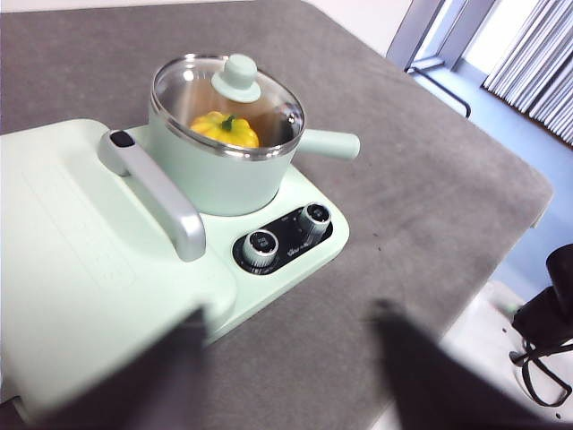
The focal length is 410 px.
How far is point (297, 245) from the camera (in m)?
0.429
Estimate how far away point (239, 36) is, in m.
0.835
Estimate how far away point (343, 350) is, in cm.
43.3
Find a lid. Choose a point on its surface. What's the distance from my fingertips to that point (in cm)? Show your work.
Where the fingertips would meet: at (296, 313), depth ≈ 12.3 cm
Lid: at (237, 90), depth ≈ 38.9 cm
Ahead = object depth - fingertip depth = 38.9 - 12.3 = 26.6 cm
Right of the fingertips ≈ -5.4 cm
Down from the fingertips ≈ -14.9 cm
Total distance = sqrt(ahead^2 + right^2 + down^2) = sqrt(26.6^2 + (-5.4)^2 + (-14.9)^2) = 31.0 cm
